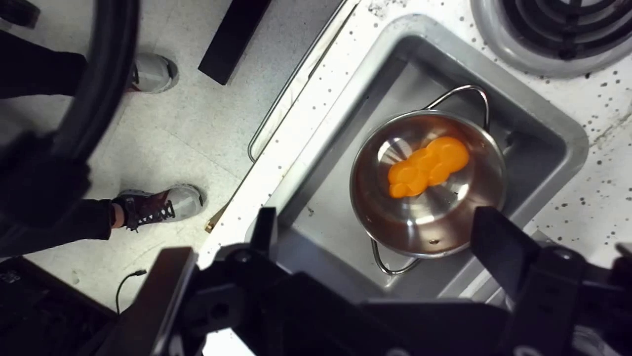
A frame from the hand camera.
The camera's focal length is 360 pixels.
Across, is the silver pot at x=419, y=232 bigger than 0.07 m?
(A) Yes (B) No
A
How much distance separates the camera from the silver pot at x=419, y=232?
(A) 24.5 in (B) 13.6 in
B
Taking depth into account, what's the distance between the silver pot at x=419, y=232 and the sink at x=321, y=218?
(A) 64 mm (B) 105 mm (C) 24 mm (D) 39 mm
B
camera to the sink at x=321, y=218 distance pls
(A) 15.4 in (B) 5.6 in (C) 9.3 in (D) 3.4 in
A
